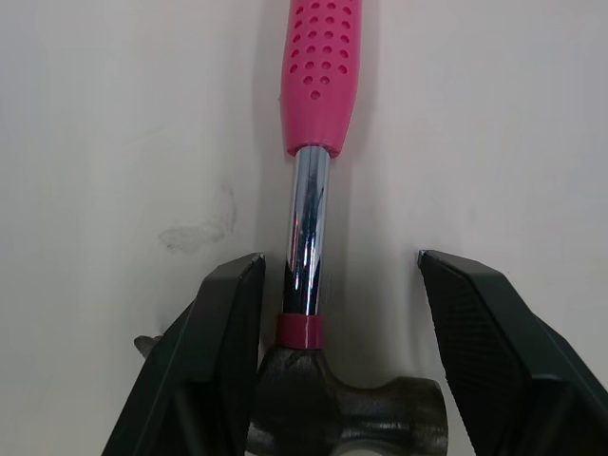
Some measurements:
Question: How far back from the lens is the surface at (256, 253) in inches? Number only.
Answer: 3.7

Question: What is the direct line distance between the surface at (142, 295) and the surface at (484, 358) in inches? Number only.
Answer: 3.3

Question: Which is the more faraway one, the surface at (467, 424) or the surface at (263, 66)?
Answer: surface at (263, 66)

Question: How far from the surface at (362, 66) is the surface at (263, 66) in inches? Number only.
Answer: 1.2

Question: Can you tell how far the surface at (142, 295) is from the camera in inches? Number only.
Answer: 4.0

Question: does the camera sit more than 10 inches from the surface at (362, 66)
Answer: Nope

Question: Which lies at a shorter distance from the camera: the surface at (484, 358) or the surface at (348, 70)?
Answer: surface at (484, 358)

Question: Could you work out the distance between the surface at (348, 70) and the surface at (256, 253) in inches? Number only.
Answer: 2.0

